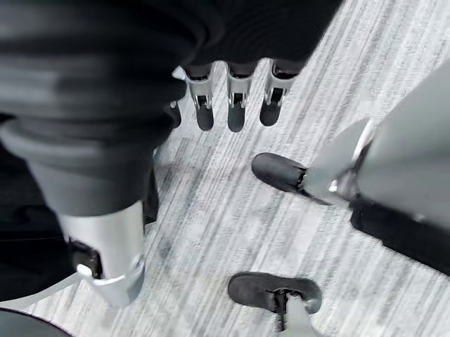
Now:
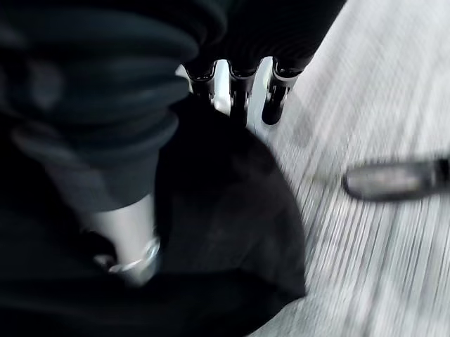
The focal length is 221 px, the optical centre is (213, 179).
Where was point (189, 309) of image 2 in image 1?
hidden
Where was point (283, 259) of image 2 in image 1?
hidden
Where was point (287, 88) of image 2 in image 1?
on the gripper
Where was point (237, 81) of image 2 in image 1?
on the gripper
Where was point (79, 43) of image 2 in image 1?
on the gripper
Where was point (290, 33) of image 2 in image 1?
on the gripper
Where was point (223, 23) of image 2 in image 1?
on the gripper
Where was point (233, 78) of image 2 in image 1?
on the gripper
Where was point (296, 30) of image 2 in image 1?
on the gripper
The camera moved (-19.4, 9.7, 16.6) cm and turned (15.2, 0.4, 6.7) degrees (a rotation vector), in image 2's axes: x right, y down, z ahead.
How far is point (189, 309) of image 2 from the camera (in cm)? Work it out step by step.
Match in image 1: hidden, so can't triangulate
Depth ≈ 17.7 cm
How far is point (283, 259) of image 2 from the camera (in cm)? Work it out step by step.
Match in image 1: hidden, so can't triangulate
Depth ≈ 21.9 cm
